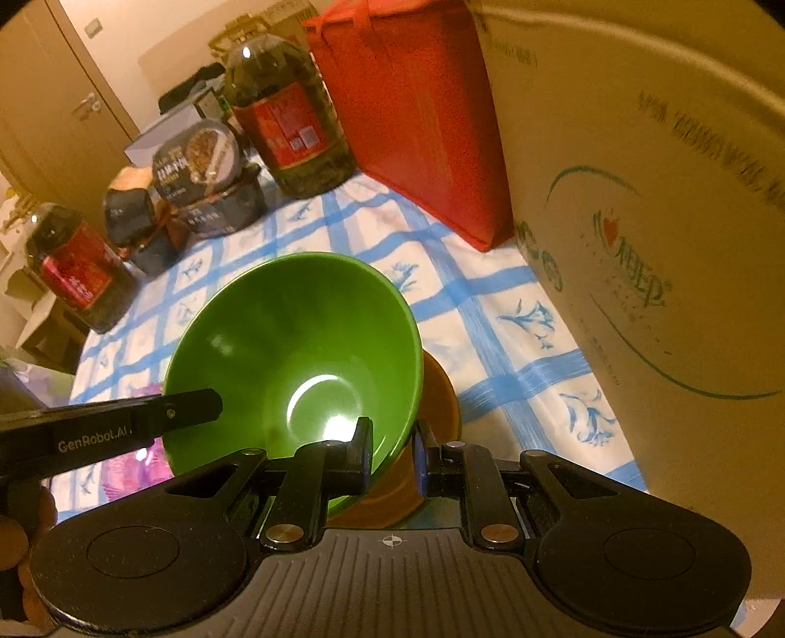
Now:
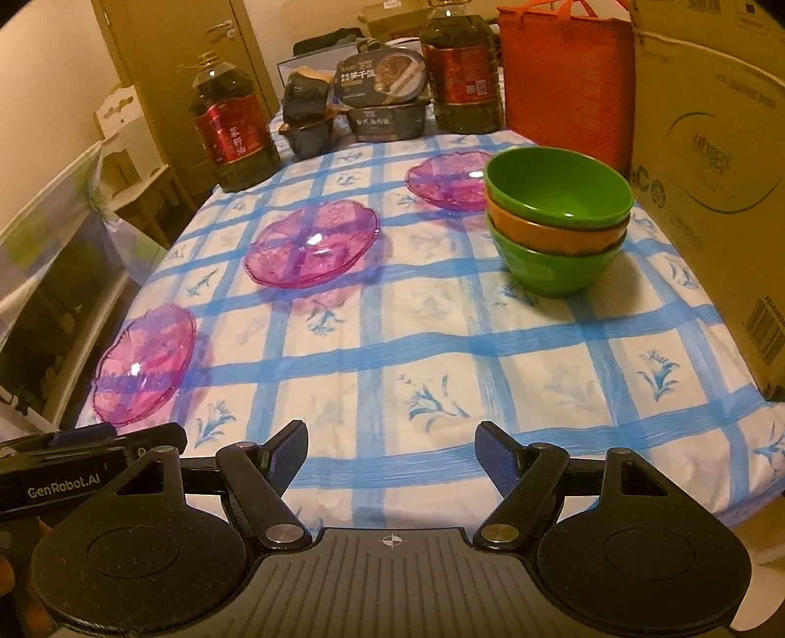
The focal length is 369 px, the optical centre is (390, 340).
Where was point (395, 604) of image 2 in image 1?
on the gripper
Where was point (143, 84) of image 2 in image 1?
[26, 189]
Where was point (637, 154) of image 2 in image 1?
[515, 201]
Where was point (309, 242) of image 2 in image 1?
hidden
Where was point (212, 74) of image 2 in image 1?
[35, 221]
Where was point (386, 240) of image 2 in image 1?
hidden
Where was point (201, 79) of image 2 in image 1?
[28, 232]
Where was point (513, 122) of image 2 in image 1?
[362, 164]
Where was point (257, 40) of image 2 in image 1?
[123, 105]
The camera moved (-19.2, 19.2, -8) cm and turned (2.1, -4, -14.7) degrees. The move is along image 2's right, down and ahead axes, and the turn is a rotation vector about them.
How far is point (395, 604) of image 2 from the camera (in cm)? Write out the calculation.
In image 1: it moves with the camera, so can't triangulate
Estimated depth ≈ 4.2 cm
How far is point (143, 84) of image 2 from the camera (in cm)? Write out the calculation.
In image 1: (26, 189)
Lens distortion: too large to triangulate
Estimated depth ≈ 119.1 cm
